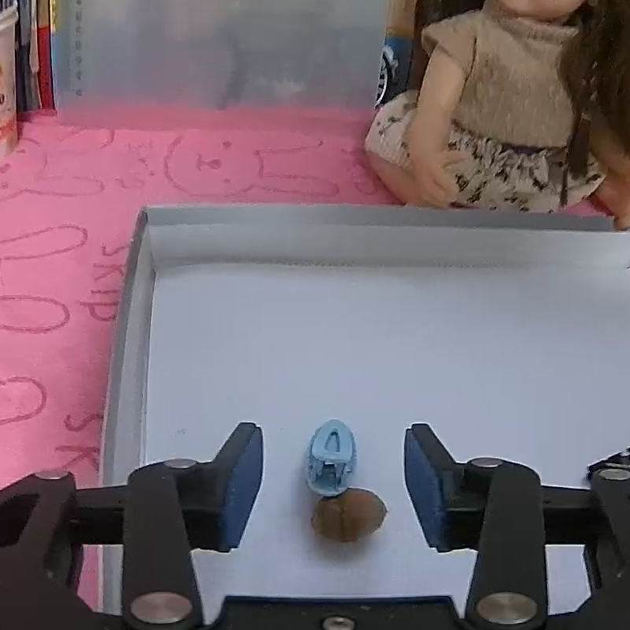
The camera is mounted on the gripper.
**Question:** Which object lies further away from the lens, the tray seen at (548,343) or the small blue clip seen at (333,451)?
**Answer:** the tray

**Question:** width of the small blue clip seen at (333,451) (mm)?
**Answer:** about 16mm

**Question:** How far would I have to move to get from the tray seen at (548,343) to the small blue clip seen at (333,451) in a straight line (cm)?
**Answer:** about 13.0cm

